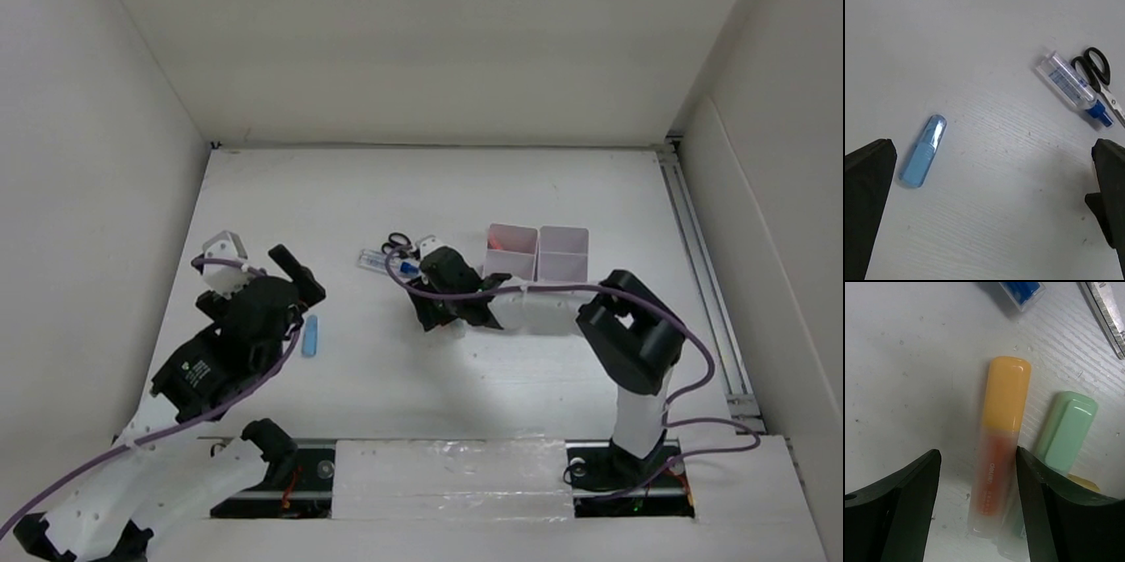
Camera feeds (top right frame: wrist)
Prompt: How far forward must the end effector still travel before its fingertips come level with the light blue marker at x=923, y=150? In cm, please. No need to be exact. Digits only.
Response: 11

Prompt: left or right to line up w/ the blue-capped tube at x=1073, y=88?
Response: right

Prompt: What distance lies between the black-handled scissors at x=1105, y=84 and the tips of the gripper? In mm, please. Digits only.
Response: 378

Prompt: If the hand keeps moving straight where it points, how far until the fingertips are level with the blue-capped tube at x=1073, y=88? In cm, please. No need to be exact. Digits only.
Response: 22

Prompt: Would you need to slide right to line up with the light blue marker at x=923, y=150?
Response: no

